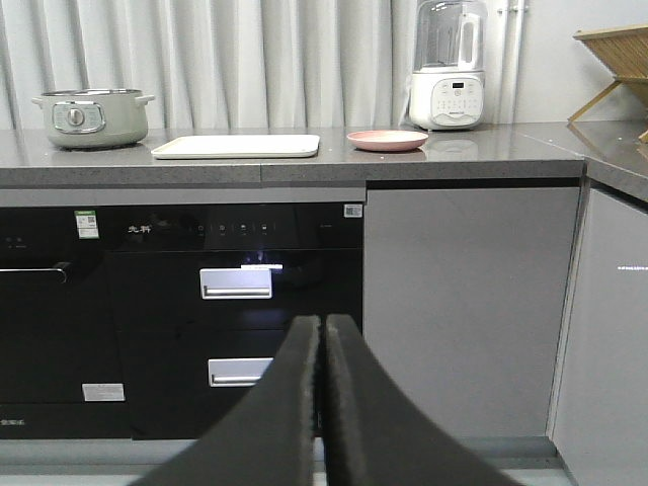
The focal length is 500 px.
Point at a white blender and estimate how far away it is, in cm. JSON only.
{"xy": [447, 98], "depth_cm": 142.9}
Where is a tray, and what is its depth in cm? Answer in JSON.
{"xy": [178, 151], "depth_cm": 118.1}
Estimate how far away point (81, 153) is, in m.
1.204
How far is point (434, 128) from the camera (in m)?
1.471
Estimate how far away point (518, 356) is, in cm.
121.8
